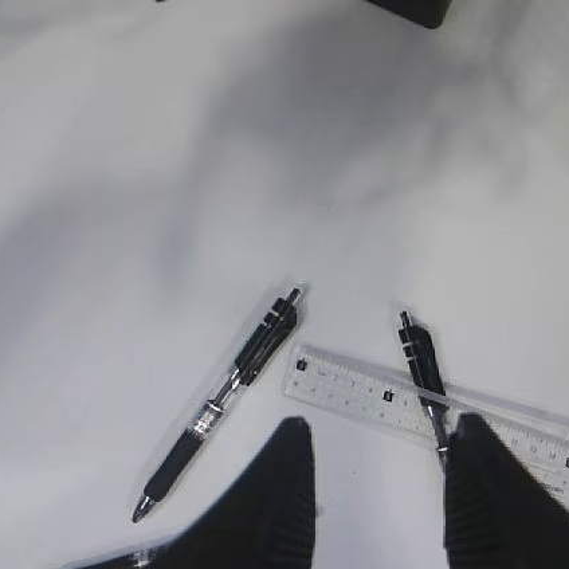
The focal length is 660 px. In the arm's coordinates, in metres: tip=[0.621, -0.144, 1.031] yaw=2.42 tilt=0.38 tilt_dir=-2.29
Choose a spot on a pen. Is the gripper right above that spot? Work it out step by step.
Pen: at (281, 321)
Where the gripper would land: (369, 321)
Error right in the picture ≈ -0.047 m
Error up in the picture ≈ 0.002 m
Picture right, in the arm's axes = (cos(yaw), sin(yaw)) = (cos(2.42), sin(2.42)) = (-0.751, 0.661)
Picture up, in the arm's axes = (-sin(yaw), cos(yaw)) = (-0.661, -0.751)
Move = error right × picture right + error up × picture up = -0.047 × (-0.751, 0.661) + 0.002 × (-0.661, -0.751) = (0.034, -0.033) m
Goal = tip + move = (0.621, -0.144) + (0.034, -0.033) = (0.655, -0.177) m
Length of the move = √(0.034² + (-0.033)²) = 0.047 m
Lined up (within 0.02 m)? 0.047 ≥ 0.02, so no
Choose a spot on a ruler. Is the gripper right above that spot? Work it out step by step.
Ruler: at (361, 392)
Where the gripper would land: (369, 321)
Error right in the picture ≈ -0.005 m
Error up in the picture ≈ -0.037 m
Picture right, in the arm's axes = (cos(yaw), sin(yaw)) = (cos(2.42), sin(2.42)) = (-0.751, 0.661)
Picture up, in the arm's axes = (-sin(yaw), cos(yaw)) = (-0.661, -0.751)
Move = error right × picture right + error up × picture up = -0.005 × (-0.751, 0.661) + (-0.037) × (-0.661, -0.751) = (0.028, 0.024) m
Goal = tip + move = (0.621, -0.144) + (0.028, 0.024) = (0.649, -0.120) m
Length of the move = √(0.028² + 0.024²) = 0.037 m
Lined up (within 0.02 m)? 0.037 ≥ 0.02, so no
